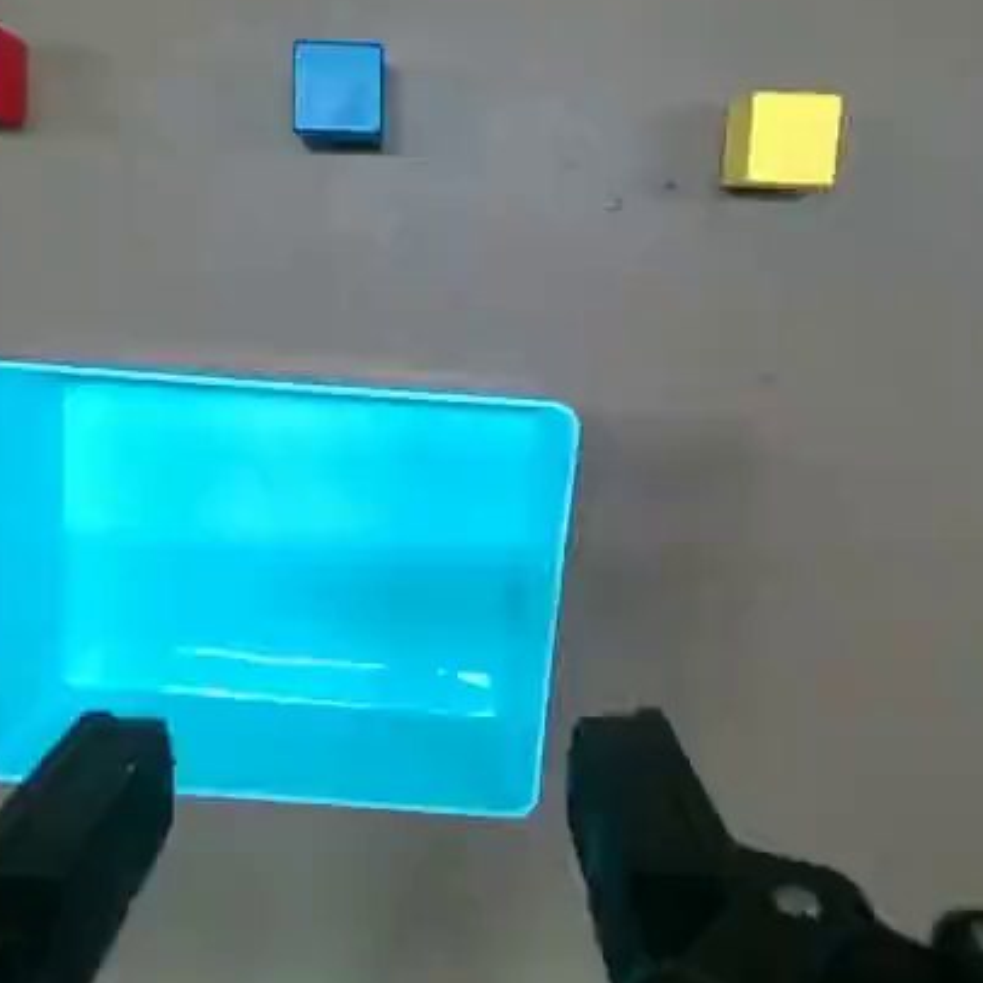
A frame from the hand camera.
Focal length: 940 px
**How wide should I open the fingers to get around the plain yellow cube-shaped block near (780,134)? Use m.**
0.062 m, roughly.

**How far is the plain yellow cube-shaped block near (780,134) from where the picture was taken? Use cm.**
Approximately 51.6 cm.

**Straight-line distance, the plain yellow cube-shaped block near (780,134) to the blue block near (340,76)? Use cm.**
Straight line: 24.5 cm.

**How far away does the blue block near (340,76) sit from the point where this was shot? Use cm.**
50.9 cm.

